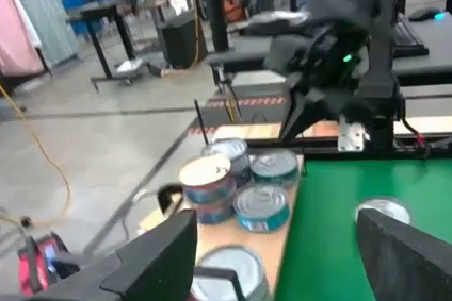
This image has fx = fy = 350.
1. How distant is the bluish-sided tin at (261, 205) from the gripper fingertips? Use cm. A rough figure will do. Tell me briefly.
roughly 42 cm
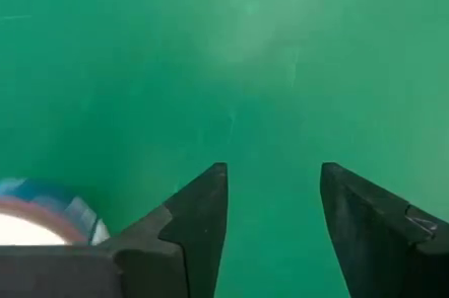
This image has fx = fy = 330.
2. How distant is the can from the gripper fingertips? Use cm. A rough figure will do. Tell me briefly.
roughly 9 cm
